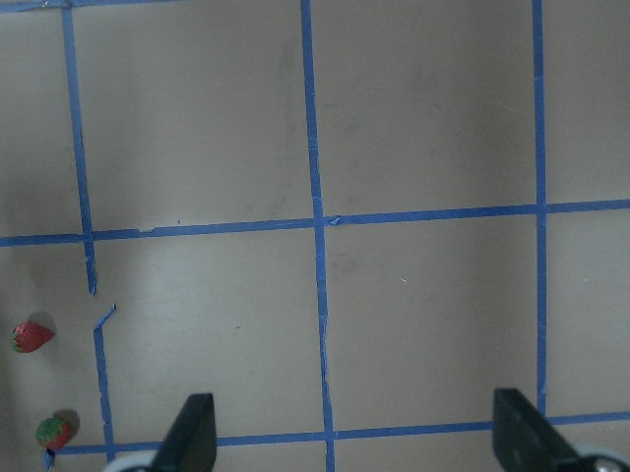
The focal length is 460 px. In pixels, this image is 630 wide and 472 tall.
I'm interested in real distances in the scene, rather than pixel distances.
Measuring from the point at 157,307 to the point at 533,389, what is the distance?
1.378 ft

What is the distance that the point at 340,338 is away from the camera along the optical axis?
495mm

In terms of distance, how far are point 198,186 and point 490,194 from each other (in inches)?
12.08

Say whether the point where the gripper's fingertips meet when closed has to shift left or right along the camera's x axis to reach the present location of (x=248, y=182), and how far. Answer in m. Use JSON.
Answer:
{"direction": "left", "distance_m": 0.083}

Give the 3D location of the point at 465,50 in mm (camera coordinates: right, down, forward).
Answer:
(152, -191, 465)

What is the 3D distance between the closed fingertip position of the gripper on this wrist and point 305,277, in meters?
0.329

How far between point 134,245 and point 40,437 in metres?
0.224

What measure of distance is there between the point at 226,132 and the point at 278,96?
6.4cm

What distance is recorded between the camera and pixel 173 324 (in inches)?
19.38

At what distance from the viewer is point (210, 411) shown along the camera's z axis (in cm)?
14.1

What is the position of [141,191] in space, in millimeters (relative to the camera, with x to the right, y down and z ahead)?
(-183, -49, 478)

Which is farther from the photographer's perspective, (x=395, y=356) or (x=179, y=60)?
(x=395, y=356)

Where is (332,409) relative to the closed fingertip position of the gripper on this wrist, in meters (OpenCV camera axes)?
(0.005, 0.132, 0.342)

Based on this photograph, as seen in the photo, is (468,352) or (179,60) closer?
(179,60)

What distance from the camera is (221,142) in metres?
0.473

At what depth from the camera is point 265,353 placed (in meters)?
0.496

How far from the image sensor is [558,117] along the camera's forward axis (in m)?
0.473

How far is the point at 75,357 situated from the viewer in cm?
49.5

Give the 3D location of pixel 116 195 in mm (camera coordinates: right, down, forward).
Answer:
(-209, -44, 478)

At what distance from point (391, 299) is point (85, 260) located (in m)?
0.329

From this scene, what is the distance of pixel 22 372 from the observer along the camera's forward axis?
0.496 meters

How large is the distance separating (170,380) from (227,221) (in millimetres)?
185

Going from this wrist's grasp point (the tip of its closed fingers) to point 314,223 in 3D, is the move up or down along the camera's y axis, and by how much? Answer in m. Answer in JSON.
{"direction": "up", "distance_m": 0.072}

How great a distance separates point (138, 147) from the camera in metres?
0.473
